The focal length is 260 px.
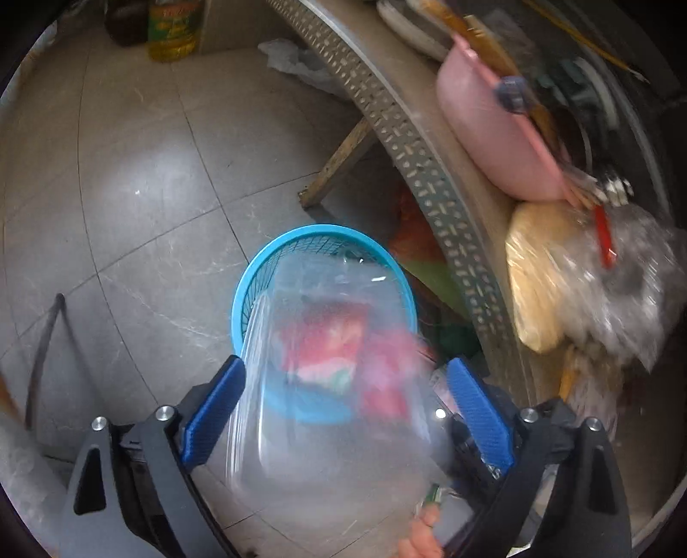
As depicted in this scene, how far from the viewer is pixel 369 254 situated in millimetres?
370

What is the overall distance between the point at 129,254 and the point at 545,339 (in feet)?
2.138

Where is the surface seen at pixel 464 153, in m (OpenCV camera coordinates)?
(0.131, -0.147, 0.239)

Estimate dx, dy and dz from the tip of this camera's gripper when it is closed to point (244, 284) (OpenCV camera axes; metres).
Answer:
(-0.104, -0.039, 0.133)

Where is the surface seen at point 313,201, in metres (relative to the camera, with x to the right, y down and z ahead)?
(-0.061, -0.175, 0.507)

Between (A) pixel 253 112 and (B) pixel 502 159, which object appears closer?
(B) pixel 502 159

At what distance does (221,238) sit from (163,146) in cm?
26.9

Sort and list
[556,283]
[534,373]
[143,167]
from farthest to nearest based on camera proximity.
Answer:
1. [143,167]
2. [534,373]
3. [556,283]

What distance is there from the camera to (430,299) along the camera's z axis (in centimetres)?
54.5

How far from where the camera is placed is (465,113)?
20.1 cm

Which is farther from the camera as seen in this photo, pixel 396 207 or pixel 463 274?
pixel 396 207

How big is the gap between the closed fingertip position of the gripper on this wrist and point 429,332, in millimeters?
555

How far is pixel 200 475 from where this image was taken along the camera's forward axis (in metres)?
0.367

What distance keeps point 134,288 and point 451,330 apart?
0.693 meters

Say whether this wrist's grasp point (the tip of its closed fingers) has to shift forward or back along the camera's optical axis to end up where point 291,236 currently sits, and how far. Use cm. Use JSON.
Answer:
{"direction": "forward", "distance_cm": 17.3}

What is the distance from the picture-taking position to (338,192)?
1.876 ft

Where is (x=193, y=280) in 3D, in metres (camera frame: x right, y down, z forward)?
(-0.272, -0.014, 0.424)

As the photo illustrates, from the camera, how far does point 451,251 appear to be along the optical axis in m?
0.260

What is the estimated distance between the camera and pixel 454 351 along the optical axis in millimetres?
619

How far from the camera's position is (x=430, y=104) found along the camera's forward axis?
0.759 ft

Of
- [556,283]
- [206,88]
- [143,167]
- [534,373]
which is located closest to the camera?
[556,283]

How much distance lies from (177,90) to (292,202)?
1.509 ft

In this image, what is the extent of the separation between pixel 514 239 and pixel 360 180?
17.24 inches

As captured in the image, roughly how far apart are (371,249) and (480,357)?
432 millimetres

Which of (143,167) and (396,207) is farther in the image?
(396,207)

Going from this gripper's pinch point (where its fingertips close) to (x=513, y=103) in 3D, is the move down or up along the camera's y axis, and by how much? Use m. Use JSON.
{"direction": "up", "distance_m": 0.145}

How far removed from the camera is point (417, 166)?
240 millimetres
